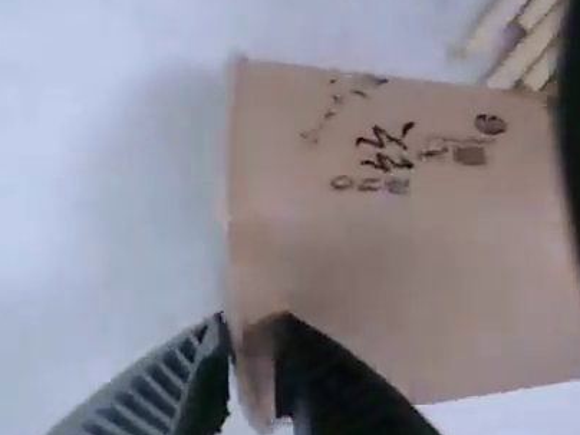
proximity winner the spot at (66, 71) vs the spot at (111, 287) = The spot at (66, 71)
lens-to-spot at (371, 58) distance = 14.9 centimetres
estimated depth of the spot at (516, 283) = 13.6 centimetres
